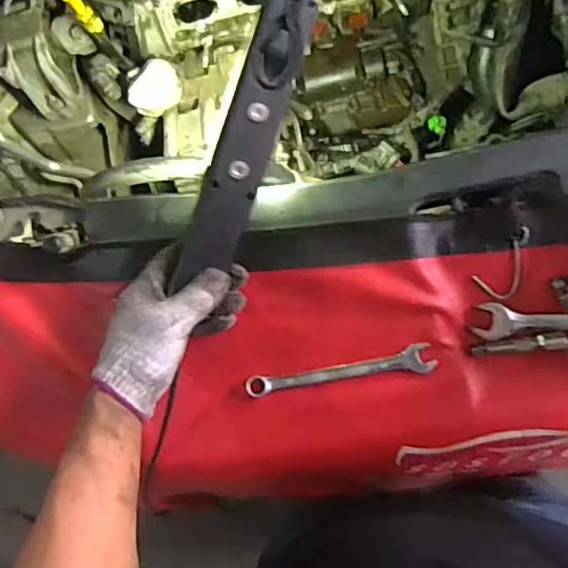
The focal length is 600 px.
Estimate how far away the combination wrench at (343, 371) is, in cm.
53.2
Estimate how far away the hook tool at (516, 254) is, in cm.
51.6
